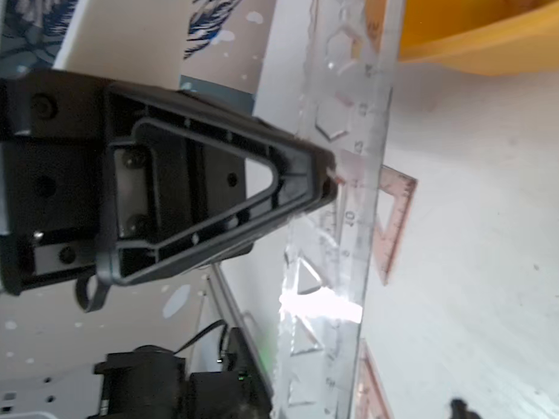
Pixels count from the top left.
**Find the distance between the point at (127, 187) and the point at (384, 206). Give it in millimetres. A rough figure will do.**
185 mm

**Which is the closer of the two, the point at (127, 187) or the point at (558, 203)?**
The point at (127, 187)

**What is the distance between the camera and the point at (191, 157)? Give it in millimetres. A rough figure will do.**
145 mm

